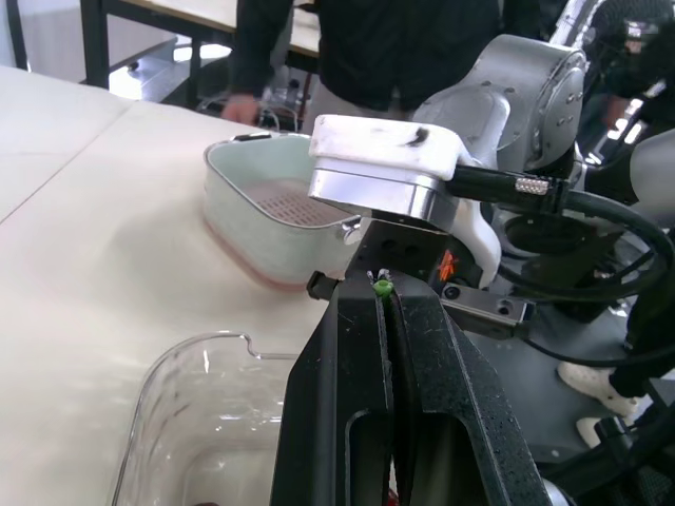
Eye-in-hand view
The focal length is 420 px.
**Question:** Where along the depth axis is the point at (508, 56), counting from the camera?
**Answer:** Around 21.1 centimeters.

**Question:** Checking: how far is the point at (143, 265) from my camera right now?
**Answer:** Around 34.1 centimeters.

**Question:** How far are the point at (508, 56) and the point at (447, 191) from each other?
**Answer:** Around 13.0 centimeters.

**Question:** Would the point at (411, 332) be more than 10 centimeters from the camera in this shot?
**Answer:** No.

